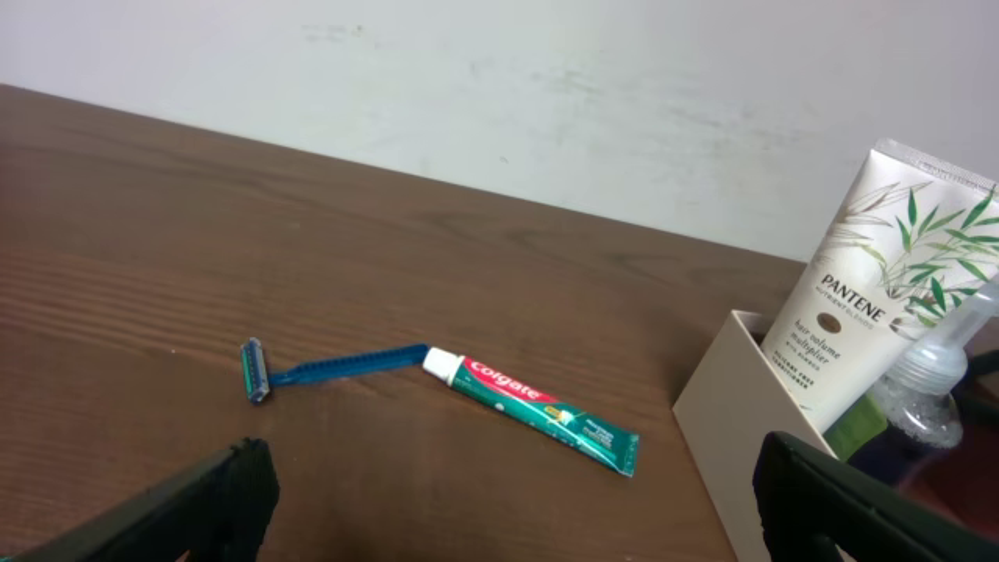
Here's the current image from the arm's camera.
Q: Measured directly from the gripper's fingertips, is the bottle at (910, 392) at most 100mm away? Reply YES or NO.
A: NO
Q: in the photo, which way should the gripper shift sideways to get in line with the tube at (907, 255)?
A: right
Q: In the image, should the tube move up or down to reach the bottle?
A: down
